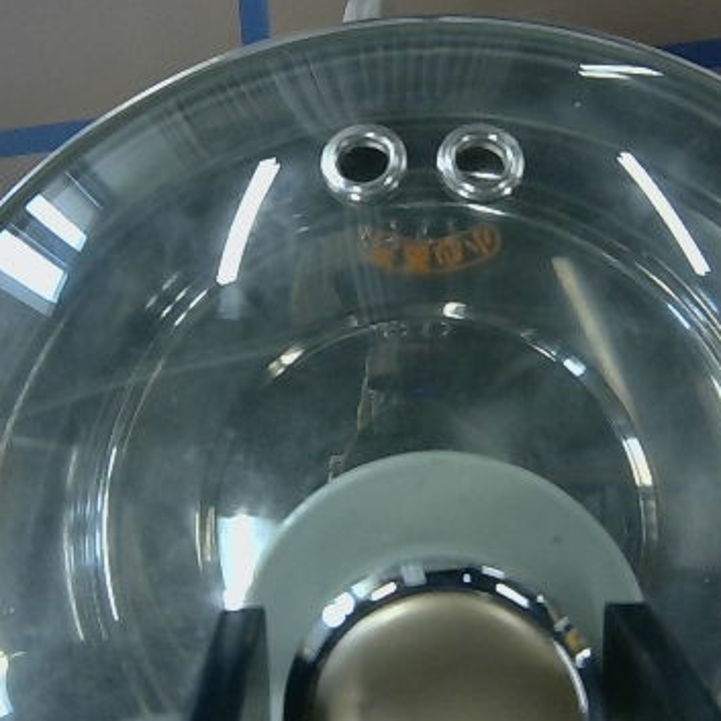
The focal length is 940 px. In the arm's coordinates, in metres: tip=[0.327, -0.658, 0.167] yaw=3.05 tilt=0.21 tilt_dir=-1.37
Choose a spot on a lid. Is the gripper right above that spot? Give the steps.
Lid: at (487, 182)
Going straight down, the gripper lands at: (433, 652)
Gap right in the picture ~ 0.014 m
Gap up in the picture ~ 0.090 m
Picture right, in the arm's axes = (cos(yaw), sin(yaw)) = (cos(3.05), sin(3.05)) = (-0.996, 0.091)
Picture up, in the arm's axes = (-sin(yaw), cos(yaw)) = (-0.091, -0.996)
Move = gap right * picture right + gap up * picture up = 0.014 * (-0.996, 0.091) + 0.090 * (-0.091, -0.996) = (-0.022, -0.088) m
New position = tip + move = (0.327, -0.658) + (-0.022, -0.088) = (0.305, -0.746) m
Distance to move = sqrt((-0.022)**2 + (-0.088)**2) = 0.091 m
Lined up (within 0.02 m)? 0.091 >= 0.02, so no
